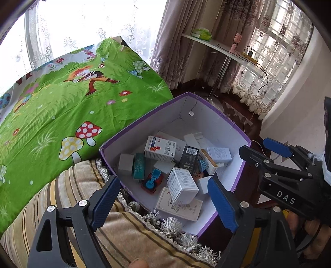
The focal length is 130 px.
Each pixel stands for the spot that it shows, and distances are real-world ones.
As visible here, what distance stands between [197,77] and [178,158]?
154.9 cm

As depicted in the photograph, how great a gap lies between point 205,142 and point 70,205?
399mm

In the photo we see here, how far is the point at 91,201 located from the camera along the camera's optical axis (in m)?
0.070

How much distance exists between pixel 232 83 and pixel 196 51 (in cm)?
64.7

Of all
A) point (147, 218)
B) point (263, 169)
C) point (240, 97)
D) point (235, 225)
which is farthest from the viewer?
point (240, 97)

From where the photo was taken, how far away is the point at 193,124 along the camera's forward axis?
1.400 ft

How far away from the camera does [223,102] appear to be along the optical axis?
5.201ft

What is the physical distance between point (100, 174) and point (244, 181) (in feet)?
3.675

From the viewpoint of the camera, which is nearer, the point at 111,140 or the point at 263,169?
the point at 263,169

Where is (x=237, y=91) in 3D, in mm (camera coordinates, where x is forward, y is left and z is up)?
(1362, -977, 671)

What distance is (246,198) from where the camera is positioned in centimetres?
82.1

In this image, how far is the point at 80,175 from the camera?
0.530ft

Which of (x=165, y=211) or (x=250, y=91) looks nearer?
(x=165, y=211)

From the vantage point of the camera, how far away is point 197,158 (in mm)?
357

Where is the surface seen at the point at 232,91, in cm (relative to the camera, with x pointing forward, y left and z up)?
(142.0, -92.9, 68.8)

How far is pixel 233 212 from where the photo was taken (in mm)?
63

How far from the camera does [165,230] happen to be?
136mm
